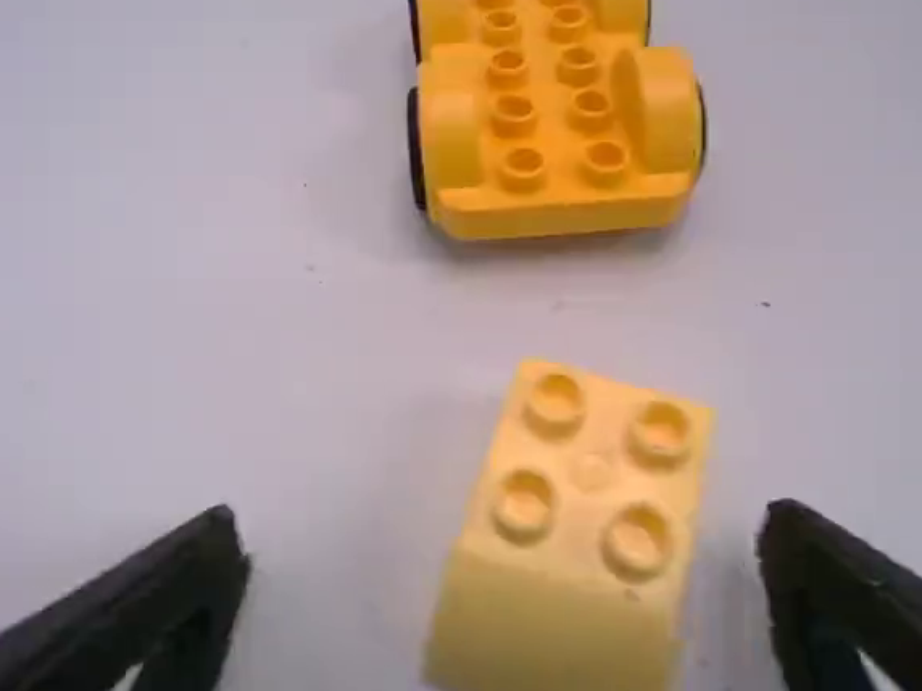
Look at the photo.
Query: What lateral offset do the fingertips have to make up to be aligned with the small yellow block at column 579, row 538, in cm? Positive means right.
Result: 0.9
